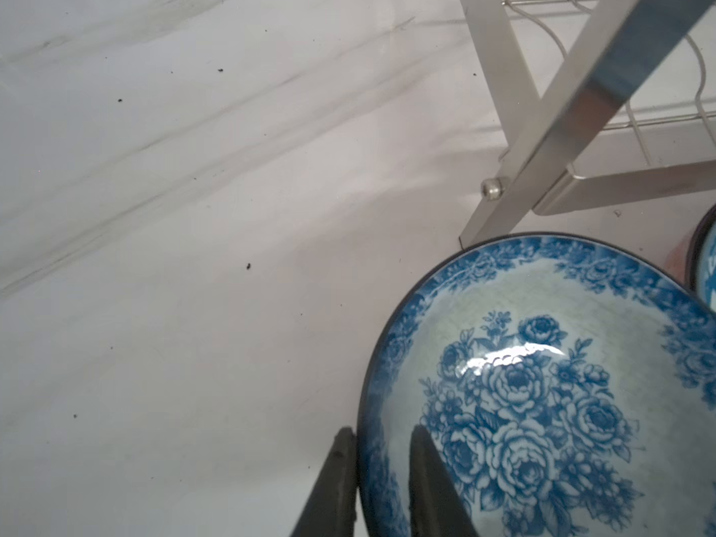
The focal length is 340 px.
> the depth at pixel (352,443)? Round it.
9cm
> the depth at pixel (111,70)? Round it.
22cm
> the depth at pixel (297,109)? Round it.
21cm
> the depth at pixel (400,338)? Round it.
11cm
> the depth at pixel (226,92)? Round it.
22cm
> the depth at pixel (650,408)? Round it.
11cm
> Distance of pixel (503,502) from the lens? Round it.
12cm
